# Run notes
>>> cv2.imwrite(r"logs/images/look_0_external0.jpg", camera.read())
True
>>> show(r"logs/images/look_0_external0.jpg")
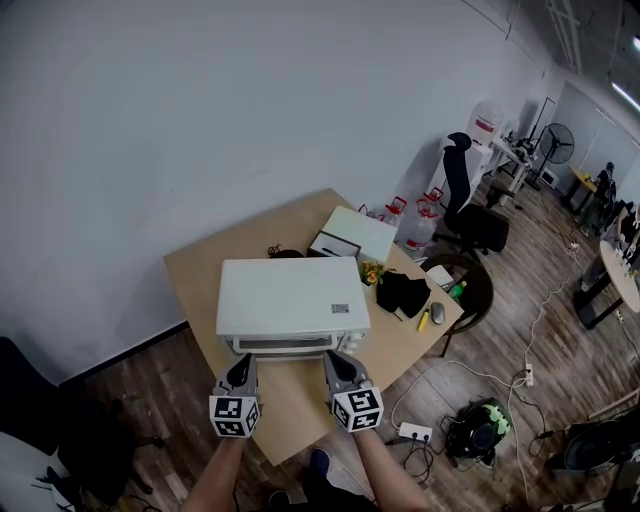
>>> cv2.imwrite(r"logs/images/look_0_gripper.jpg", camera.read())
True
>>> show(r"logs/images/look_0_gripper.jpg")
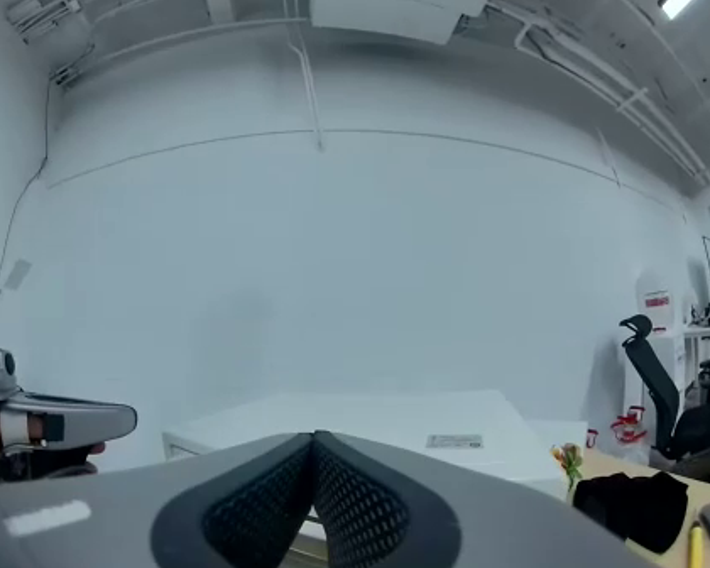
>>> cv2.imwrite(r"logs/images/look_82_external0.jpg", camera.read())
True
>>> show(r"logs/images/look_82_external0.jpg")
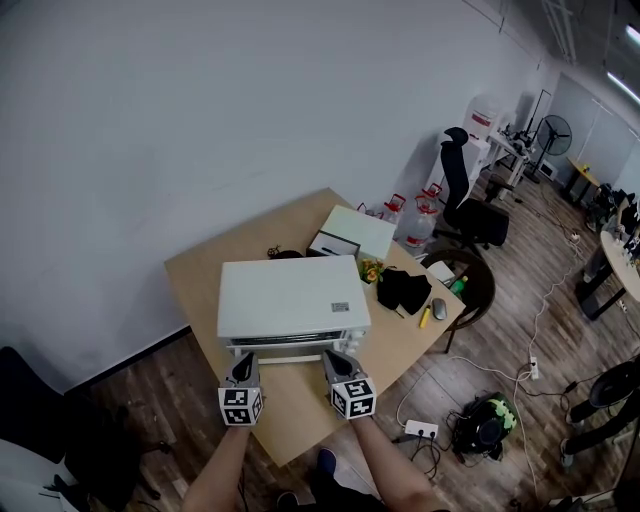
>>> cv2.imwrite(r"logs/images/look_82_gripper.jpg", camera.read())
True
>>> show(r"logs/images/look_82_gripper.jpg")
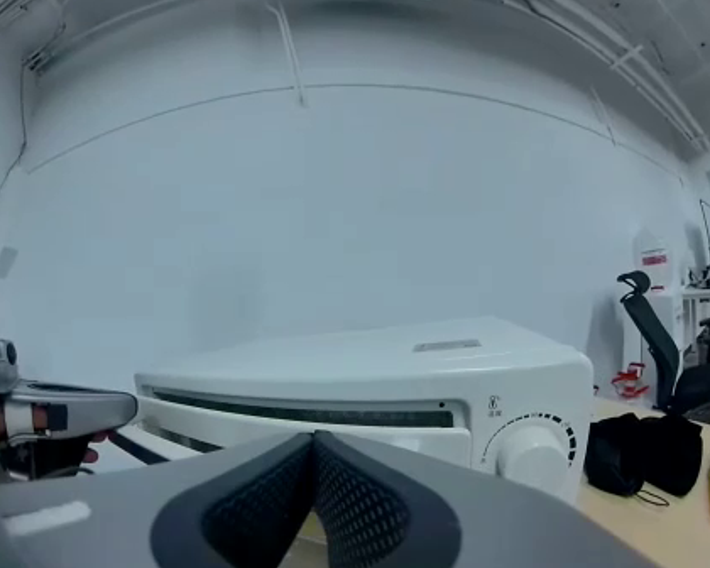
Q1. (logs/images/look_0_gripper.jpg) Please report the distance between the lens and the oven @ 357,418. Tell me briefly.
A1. The camera is 11.5 inches from the oven @ 357,418.

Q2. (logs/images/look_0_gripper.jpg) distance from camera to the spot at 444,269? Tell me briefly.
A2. It's about 44.8 inches away.

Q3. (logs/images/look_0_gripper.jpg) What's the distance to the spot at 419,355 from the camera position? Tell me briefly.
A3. Somewhere near 40.6 inches.

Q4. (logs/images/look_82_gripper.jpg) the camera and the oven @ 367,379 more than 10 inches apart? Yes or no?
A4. no

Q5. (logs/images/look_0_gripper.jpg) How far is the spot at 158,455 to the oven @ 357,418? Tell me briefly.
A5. Straight line: 41.0 inches.

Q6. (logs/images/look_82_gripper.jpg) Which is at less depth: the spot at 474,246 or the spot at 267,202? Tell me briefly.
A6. It's the spot at 267,202.

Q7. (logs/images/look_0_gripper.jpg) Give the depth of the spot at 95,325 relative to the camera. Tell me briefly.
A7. Looks like 30.6 inches.

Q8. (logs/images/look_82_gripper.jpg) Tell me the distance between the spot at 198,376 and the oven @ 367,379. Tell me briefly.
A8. It comes to 6.2 inches.

